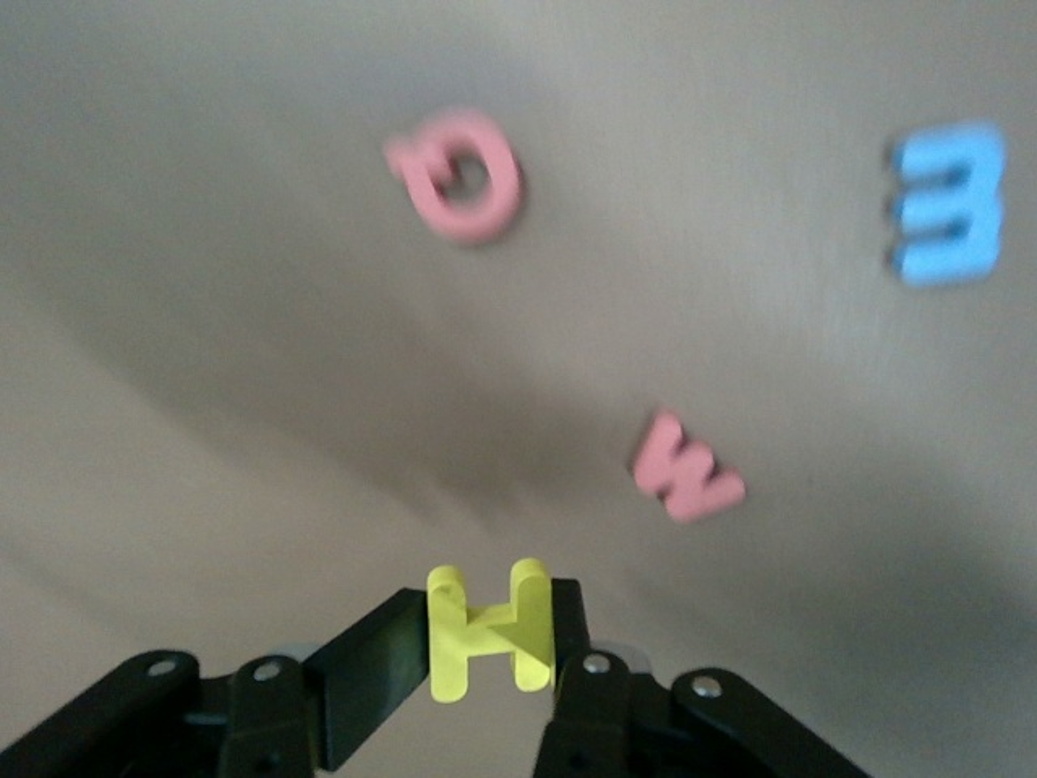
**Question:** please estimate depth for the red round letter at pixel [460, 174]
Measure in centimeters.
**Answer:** 18.5 centimeters

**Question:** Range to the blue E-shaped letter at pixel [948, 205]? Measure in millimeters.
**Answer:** 164 millimeters

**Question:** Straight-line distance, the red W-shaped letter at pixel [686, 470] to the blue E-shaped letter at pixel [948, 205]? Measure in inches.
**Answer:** 4.0 inches

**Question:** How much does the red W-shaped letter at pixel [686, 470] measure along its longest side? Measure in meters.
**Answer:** 0.034 meters

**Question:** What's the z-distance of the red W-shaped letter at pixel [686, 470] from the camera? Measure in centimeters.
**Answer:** 19.7 centimeters

